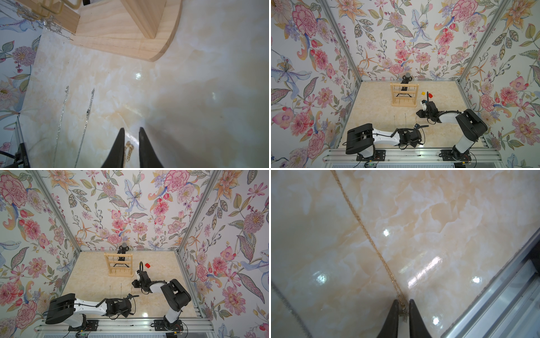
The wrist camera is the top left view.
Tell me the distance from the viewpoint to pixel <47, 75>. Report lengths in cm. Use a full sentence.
The distance from the camera to pixel <47, 75> is 32.4 cm.
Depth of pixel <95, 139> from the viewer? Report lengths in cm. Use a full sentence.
The range from the camera to pixel <95, 139> is 15.4 cm.
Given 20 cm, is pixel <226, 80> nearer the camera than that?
Yes
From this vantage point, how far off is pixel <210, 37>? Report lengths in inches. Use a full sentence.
Pixel <210, 37> is at a depth of 3.5 in.
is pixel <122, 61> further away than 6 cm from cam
Yes
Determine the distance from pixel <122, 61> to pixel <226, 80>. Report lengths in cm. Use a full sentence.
Taking depth into account, pixel <122, 61> and pixel <226, 80> are 11.8 cm apart.
